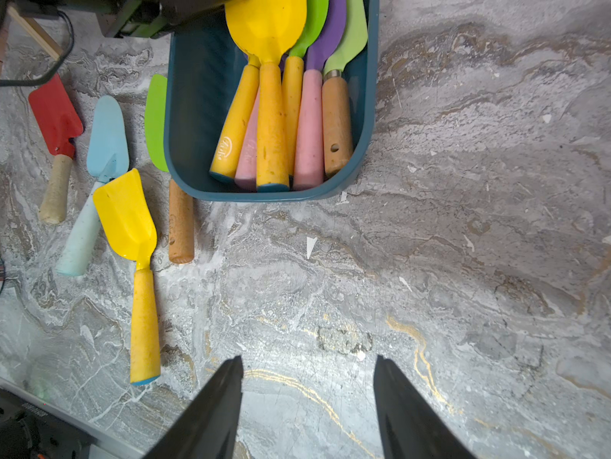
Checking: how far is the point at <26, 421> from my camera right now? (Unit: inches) Roughly 12.1 in
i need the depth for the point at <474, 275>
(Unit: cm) Roughly 18.9 cm
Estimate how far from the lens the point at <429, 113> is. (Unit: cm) Roughly 20.7 cm
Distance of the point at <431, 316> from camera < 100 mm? No
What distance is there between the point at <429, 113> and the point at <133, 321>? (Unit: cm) Roughly 32.8 cm
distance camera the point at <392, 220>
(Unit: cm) Roughly 21.0 cm
